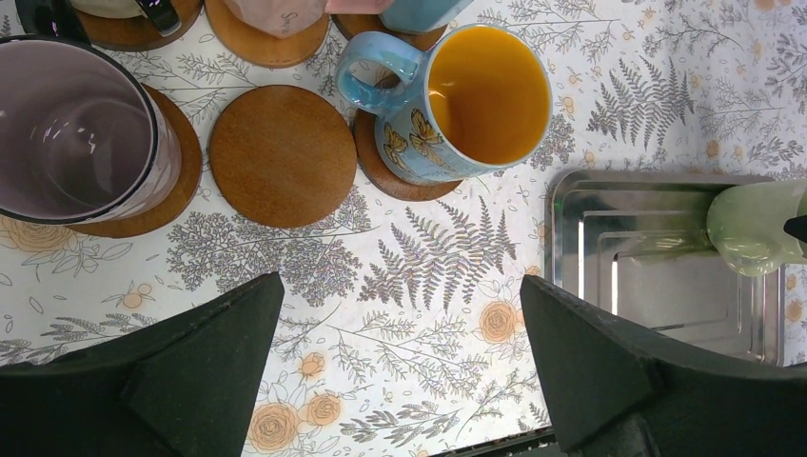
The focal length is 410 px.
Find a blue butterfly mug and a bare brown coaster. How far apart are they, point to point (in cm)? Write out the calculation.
Blue butterfly mug: at (463, 114), depth ≈ 33.5 cm
Bare brown coaster: at (281, 148), depth ≈ 31.0 cm
Offset across the image ≈ 14.6 cm
Depth offset = 33.5 - 31.0 = 2.5 cm
Straight-line distance = sqrt(offset across the image^2 + depth offset^2) = sqrt(14.6^2 + 2.5^2) = 14.8 cm
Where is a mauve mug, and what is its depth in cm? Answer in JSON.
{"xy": [90, 156], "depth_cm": 26.9}
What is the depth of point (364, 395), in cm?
34.7
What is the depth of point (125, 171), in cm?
27.5
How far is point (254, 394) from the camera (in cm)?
12.6
